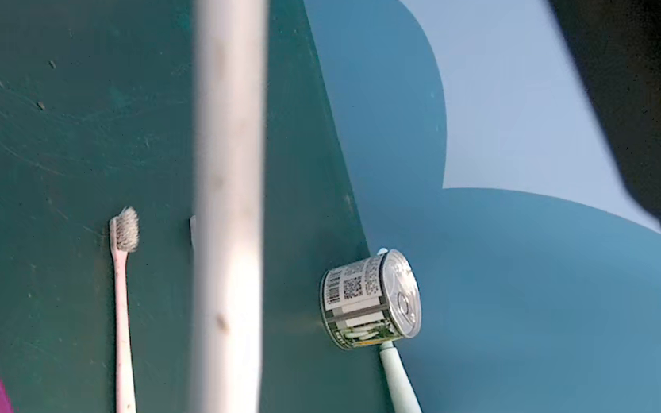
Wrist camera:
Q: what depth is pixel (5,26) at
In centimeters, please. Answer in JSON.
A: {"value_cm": 26.5}
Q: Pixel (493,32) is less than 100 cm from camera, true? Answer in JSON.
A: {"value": true}
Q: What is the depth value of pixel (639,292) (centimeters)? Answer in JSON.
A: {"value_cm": 56.5}
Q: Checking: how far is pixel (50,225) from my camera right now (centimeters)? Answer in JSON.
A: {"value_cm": 25.3}
